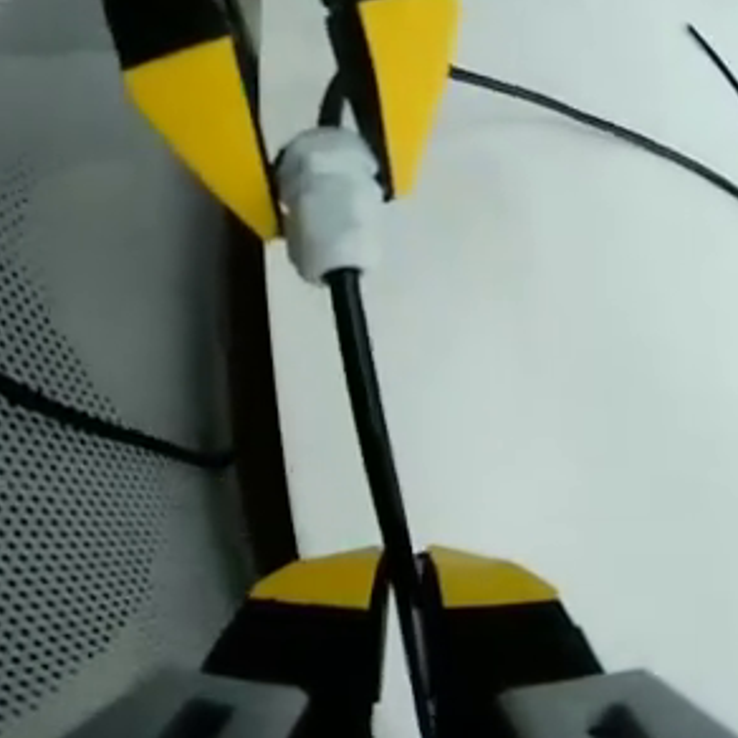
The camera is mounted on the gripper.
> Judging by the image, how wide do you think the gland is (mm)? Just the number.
20
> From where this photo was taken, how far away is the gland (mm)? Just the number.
100
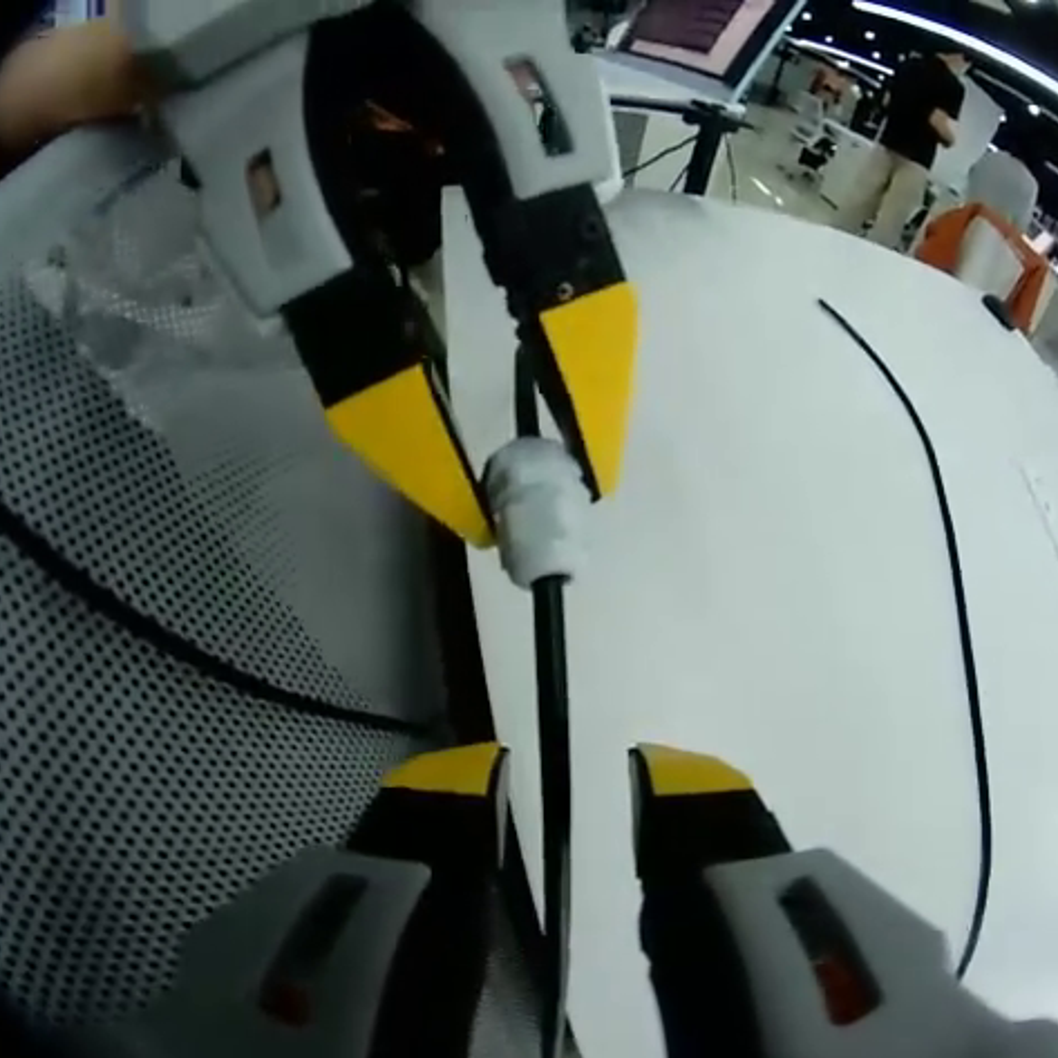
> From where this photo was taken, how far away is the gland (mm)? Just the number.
100
